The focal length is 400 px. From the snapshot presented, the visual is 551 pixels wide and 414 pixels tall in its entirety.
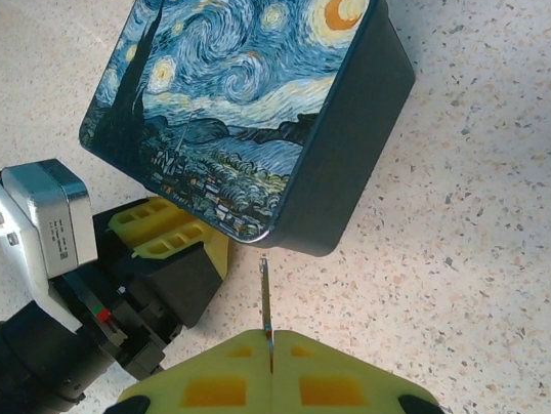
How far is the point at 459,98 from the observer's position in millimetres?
214

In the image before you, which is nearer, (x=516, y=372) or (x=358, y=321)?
(x=516, y=372)

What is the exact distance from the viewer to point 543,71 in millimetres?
196

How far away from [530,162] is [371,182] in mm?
77

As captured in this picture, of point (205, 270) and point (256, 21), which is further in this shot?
point (205, 270)

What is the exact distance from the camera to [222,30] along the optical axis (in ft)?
0.687

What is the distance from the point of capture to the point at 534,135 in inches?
7.56

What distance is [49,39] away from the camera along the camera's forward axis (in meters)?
0.484

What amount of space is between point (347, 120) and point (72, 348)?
6.90 inches

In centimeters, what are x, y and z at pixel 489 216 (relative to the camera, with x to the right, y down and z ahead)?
(10.3, 0.5, 19.5)

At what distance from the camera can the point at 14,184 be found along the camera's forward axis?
0.534 feet

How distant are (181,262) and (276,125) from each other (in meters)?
0.092

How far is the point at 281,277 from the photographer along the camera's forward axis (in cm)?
24.7

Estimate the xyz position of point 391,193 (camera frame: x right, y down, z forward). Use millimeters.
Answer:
(64, -8, 222)

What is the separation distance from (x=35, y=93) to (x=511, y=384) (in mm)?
537

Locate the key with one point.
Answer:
(265, 296)

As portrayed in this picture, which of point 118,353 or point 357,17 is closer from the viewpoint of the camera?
point 357,17

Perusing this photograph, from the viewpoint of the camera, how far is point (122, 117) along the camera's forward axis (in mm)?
240
